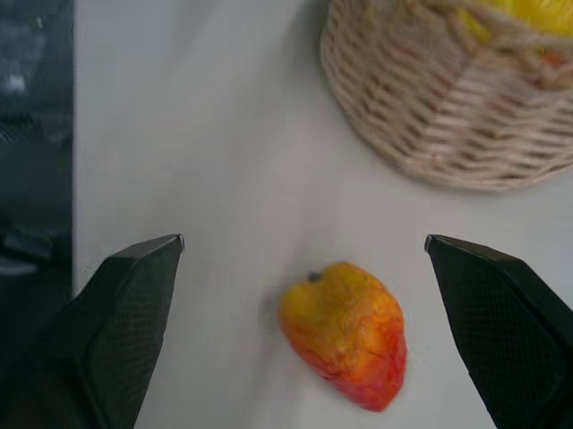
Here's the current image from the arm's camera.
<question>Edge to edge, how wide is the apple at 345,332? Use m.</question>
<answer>0.06 meters</answer>
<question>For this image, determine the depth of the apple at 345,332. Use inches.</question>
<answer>5 inches</answer>
